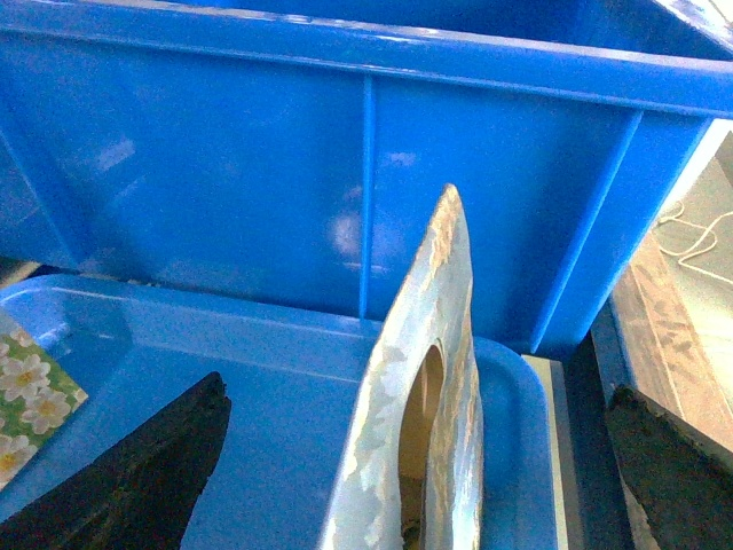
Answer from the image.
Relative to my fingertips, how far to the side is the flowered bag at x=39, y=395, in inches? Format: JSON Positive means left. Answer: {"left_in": 6.9}
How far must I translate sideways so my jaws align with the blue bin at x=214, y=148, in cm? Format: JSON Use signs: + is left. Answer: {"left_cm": 8.4}
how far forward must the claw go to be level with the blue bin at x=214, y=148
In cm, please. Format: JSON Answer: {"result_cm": 13.2}
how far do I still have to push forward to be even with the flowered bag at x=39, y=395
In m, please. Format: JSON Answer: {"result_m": 0.087}
